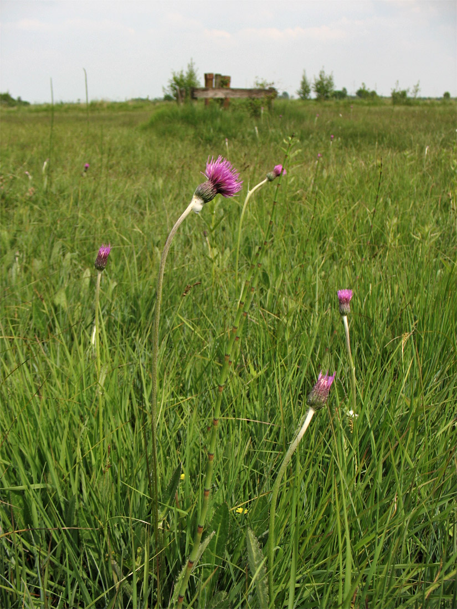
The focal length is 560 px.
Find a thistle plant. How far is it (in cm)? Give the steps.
Position in the image: (203, 195)
Edge pixels: (157, 594), (212, 159)
Size in pixels = sqrt((212 - 157)^2 + (594 - 159)^2) = 438 px
Physical size: about 34.4 cm
Depth = focal length * physical size / size in pixels = 560 * 34.4 / 438 = 44.0 cm
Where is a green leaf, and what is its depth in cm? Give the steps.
Position in the image: (215, 547)
Edge pixels: (205, 604), (224, 503)
Size in pixels = sqrt((224 - 205)^2 + (604 - 503)^2) = 103 px
Physical size: about 8.7 cm
Depth = focal length * physical size / size in pixels = 560 * 8.7 / 103 = 47.3 cm
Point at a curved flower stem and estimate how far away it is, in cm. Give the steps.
Position in the image: (276, 490)
Edge pixels: (271, 600), (309, 408)
Size in pixels = sqrt((309 - 271)^2 + (600 - 408)^2) = 196 px
Physical size: about 13.7 cm
Depth = focal length * physical size / size in pixels = 560 * 13.7 / 196 = 39.1 cm
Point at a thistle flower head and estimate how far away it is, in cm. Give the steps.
Position in the image: (217, 182)
Edge pixels: (193, 208), (231, 165)
Size in pixels = sqrt((231 - 193)^2 + (208 - 165)^2) = 57 px
Physical size: about 4.5 cm
Depth = focal length * physical size / size in pixels = 560 * 4.5 / 57 = 44.2 cm
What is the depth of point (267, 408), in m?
0.668
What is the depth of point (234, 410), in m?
0.673
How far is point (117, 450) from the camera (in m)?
0.584
